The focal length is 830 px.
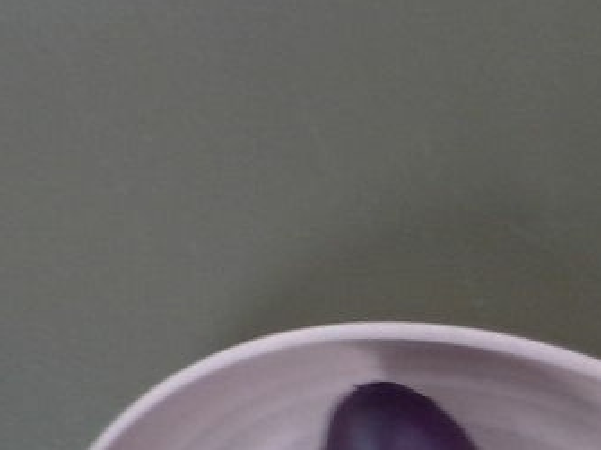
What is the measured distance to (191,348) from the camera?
20.8cm

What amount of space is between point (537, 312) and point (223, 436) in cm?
7.5

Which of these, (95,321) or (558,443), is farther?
(95,321)

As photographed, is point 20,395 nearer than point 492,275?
No

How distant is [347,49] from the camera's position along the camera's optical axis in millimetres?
182

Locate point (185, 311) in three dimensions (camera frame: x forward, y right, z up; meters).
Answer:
(0.206, -0.029, -0.022)

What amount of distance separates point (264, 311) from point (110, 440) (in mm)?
46

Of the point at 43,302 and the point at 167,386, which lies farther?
the point at 43,302

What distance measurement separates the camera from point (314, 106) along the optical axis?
7.35 inches

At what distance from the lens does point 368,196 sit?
0.609ft

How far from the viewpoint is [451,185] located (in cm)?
17.9

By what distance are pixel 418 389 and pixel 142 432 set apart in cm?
6.1

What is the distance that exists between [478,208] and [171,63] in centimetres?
7.9

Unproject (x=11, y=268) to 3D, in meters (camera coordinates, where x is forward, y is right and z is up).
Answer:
(0.223, -0.079, -0.012)

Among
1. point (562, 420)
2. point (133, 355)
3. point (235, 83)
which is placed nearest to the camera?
point (562, 420)

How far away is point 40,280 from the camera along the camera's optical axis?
8.69 inches

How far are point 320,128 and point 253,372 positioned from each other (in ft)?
0.183

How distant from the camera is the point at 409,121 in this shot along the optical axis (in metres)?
0.180

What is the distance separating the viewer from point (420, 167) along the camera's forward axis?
18.1 centimetres

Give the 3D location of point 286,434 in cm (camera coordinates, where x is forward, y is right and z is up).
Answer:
(19.1, -0.3, -4.8)

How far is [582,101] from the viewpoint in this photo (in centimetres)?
16.9

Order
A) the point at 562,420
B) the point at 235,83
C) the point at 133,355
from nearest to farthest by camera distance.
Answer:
the point at 562,420
the point at 235,83
the point at 133,355

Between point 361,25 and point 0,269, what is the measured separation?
119 millimetres
